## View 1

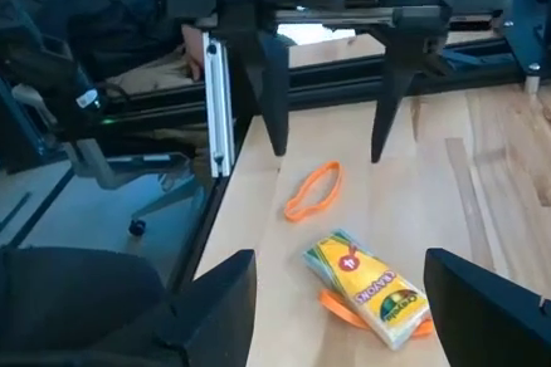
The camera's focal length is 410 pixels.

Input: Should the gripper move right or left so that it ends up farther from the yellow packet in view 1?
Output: Left.
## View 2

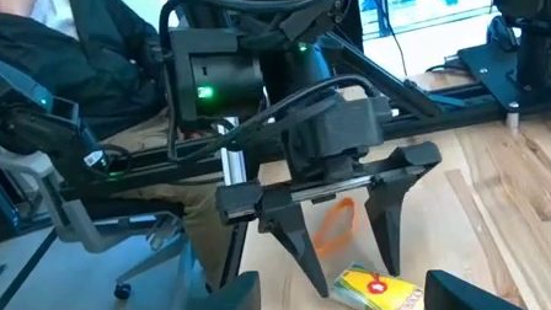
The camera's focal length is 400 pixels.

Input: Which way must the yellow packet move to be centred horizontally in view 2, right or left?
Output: Left.
